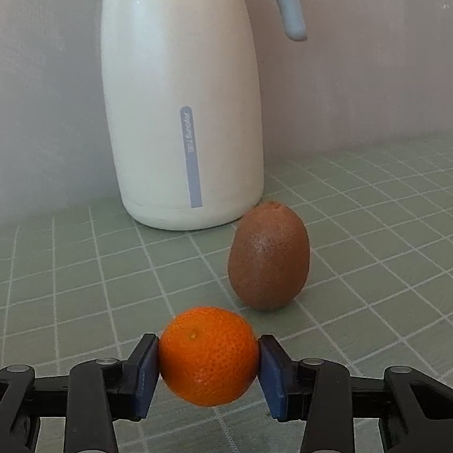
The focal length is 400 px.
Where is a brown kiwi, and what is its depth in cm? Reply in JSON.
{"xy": [270, 251], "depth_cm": 20.8}
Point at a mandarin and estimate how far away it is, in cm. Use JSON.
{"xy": [208, 347], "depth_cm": 12.8}
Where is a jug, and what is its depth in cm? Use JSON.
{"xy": [181, 88], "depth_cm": 26.5}
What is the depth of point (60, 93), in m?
0.350
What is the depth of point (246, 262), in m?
0.214
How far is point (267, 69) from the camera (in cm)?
39.7
